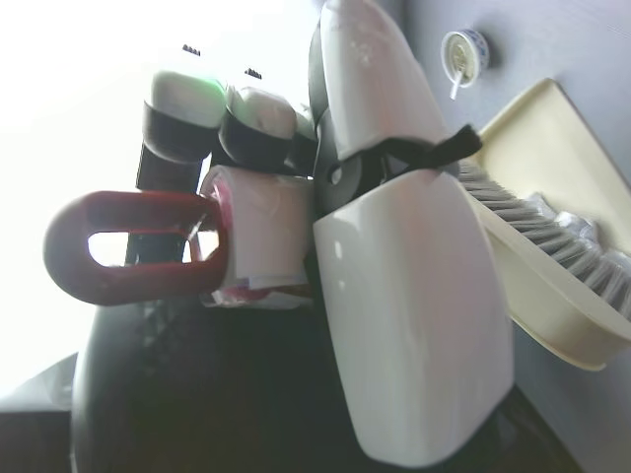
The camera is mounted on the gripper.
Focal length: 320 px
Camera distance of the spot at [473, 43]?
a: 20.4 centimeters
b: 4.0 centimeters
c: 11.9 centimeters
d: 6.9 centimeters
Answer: a
